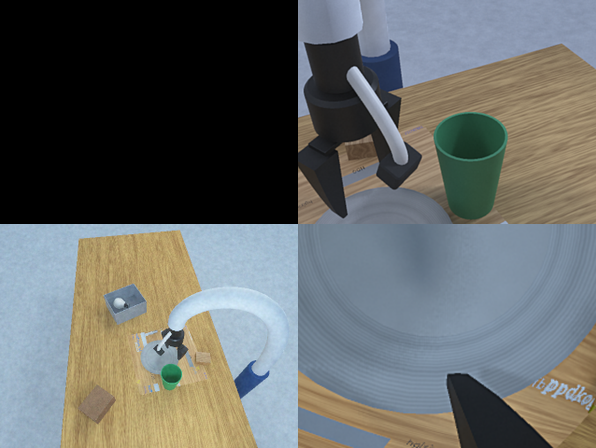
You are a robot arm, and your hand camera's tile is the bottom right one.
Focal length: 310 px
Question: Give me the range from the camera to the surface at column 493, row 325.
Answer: 5.7 inches.

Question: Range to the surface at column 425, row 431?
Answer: 7.1 inches.

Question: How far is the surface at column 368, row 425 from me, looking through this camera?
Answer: 6.7 inches.

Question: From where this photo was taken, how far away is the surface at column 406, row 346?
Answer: 5.5 inches.

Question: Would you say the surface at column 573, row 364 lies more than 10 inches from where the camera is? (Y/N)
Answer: N.

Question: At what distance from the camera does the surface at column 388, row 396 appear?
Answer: 5.6 inches.

